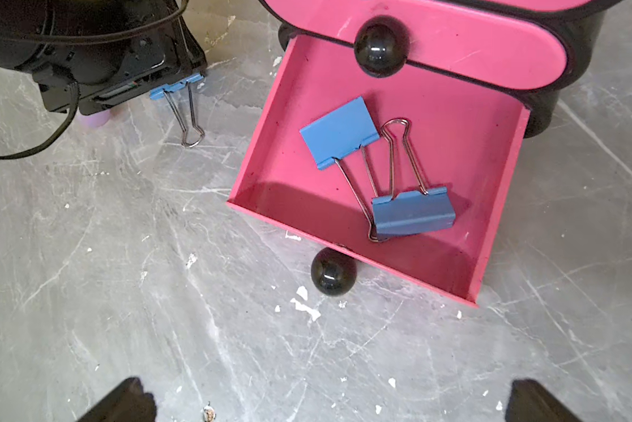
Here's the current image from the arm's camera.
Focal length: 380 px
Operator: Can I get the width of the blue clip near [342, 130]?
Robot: The physical width of the blue clip near [342, 130] comes out to 3.2 centimeters.
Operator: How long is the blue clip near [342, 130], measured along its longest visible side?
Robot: The longest measurement of the blue clip near [342, 130] is around 4.9 centimeters.
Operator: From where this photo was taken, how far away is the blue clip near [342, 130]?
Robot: Relative to the camera, the blue clip near [342, 130] sits at a depth of 27.9 centimeters.
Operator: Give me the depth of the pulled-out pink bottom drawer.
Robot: Measured from the camera, the pulled-out pink bottom drawer is 27.4 centimeters away.
